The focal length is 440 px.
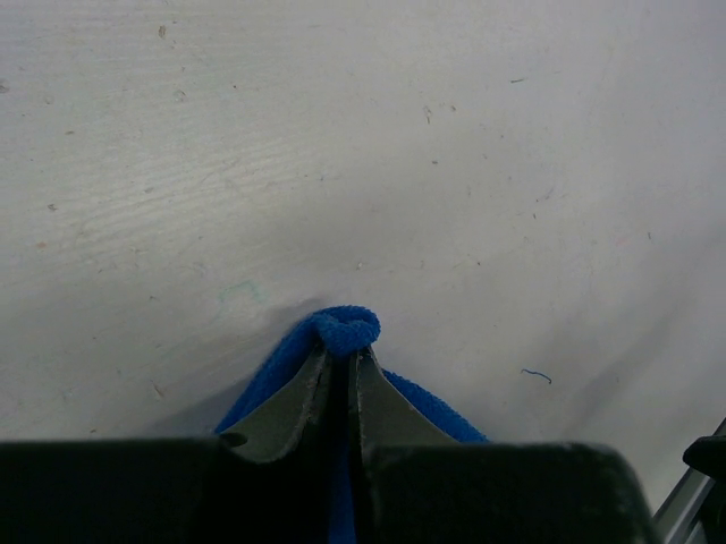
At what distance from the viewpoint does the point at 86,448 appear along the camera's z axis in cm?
3.3

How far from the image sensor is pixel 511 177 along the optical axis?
0.21m

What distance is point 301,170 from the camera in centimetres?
15.3

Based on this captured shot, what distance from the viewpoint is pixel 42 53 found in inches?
4.51

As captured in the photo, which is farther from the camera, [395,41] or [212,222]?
[395,41]

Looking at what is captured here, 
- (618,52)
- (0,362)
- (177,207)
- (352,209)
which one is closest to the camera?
(0,362)

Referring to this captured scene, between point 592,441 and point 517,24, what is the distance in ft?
0.73

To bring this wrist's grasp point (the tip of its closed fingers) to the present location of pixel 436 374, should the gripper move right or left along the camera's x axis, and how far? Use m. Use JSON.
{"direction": "right", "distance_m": 0.035}

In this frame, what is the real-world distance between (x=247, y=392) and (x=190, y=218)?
0.188 feet

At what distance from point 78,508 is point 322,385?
0.245 feet

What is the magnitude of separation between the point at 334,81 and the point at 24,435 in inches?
5.63

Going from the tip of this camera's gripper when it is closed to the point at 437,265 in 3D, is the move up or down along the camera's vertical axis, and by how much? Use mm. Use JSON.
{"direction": "up", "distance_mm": 29}

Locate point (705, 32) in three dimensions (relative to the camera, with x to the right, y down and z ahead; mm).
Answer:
(251, -183, 329)

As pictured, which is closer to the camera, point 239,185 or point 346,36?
point 239,185

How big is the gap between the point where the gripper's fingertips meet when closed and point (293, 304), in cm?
2.3

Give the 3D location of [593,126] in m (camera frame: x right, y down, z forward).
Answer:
(0.127, -0.085, 0.249)

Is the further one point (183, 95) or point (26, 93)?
point (183, 95)

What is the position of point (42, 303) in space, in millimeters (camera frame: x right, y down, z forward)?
(-85, 7, 113)

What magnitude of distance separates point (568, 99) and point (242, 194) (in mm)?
189

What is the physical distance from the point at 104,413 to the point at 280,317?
0.06 metres

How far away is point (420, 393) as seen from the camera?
0.16m

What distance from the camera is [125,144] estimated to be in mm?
124

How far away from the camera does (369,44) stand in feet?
0.56

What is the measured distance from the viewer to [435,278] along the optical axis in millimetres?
184

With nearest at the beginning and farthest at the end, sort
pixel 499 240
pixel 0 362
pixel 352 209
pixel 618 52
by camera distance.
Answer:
pixel 0 362 → pixel 352 209 → pixel 499 240 → pixel 618 52

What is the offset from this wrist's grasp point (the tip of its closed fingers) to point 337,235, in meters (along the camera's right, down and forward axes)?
(-0.004, -0.039, 0.012)

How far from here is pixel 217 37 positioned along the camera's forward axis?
13.8 cm
